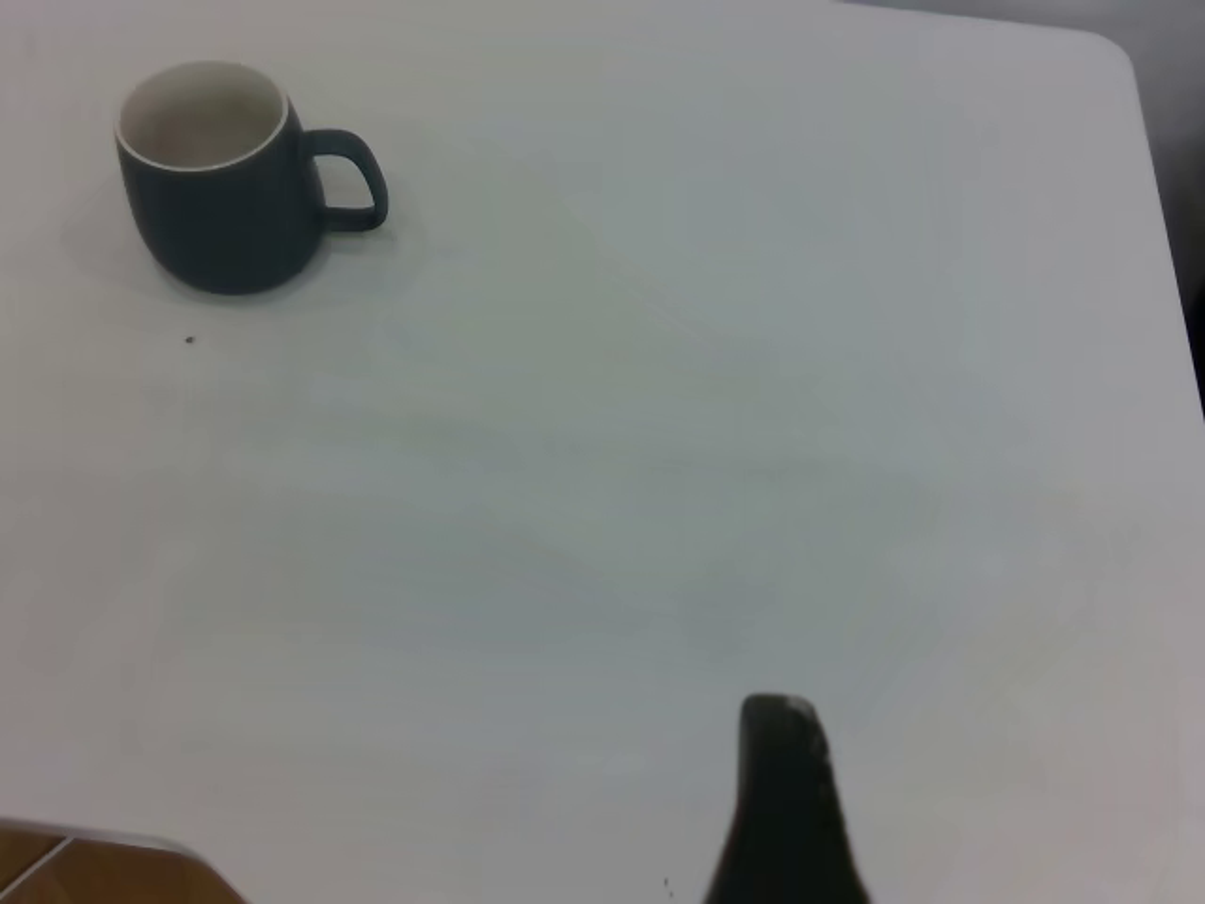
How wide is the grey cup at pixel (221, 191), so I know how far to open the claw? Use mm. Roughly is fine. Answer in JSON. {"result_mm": 100}
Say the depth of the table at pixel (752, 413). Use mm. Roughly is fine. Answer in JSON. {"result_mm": 579}
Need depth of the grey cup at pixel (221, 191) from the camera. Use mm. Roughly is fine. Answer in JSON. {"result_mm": 542}
